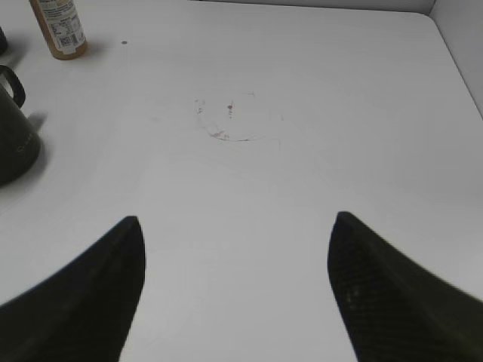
1. How distant is the black mug seen at x=19, y=139 from the gripper fingertips? Report lengths in inches.
13.3
2. How far are the fingers' ends from the handle? Report lengths in inches.
16.3
